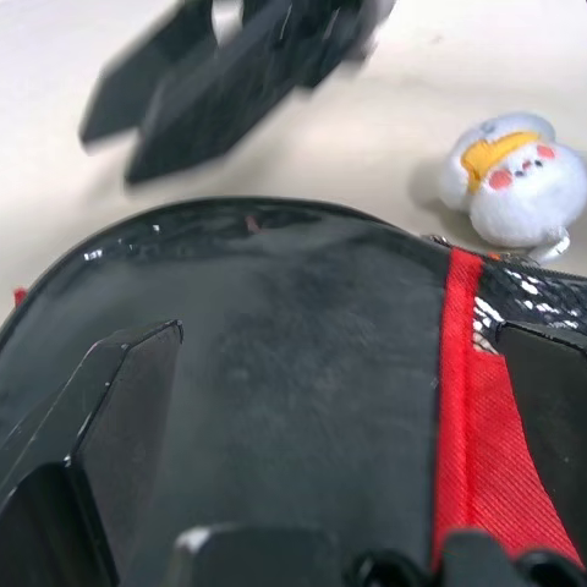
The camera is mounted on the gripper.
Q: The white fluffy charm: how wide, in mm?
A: It's about 61 millimeters across.
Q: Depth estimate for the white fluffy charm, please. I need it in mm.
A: It's 202 millimeters away.
